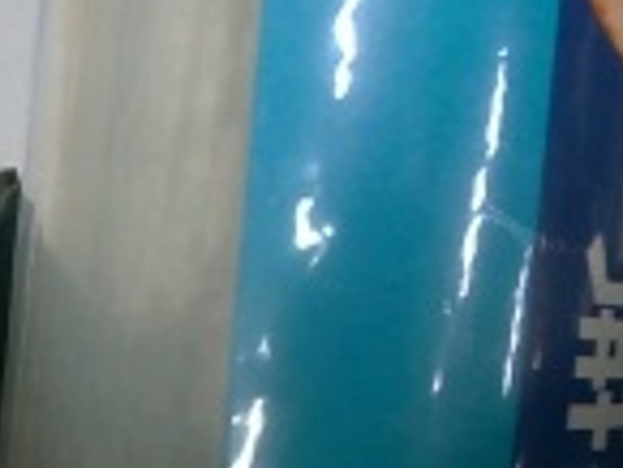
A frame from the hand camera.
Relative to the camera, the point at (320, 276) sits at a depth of 6.6 centimetres.
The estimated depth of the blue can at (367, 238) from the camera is 6.6 centimetres.
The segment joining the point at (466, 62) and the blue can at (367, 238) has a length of 1.4 centimetres.
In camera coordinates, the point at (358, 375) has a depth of 6.6 centimetres.
